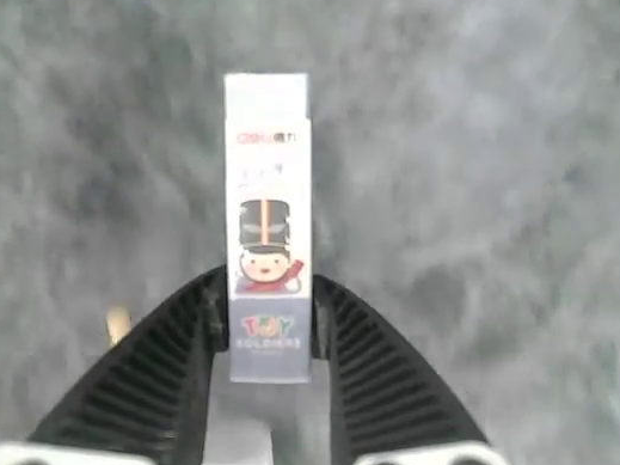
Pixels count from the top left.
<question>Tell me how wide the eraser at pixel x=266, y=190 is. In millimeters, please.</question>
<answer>18 mm.</answer>
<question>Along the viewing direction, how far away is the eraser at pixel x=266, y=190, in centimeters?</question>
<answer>11.2 cm.</answer>
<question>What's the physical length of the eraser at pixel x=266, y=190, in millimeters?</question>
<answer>67 mm.</answer>
